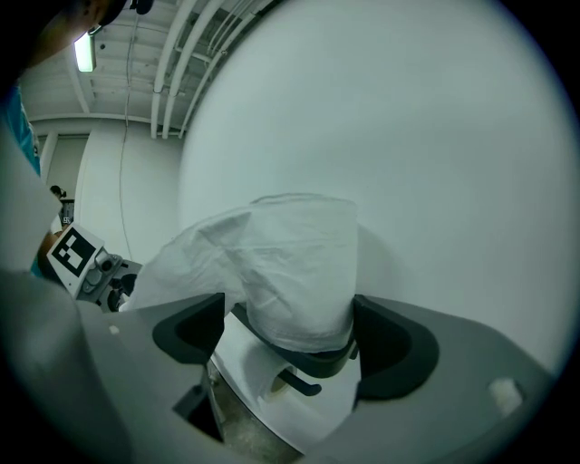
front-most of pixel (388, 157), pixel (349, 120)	pixel (388, 157)
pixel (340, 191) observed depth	15.2 cm
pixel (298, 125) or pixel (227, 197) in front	pixel (298, 125)
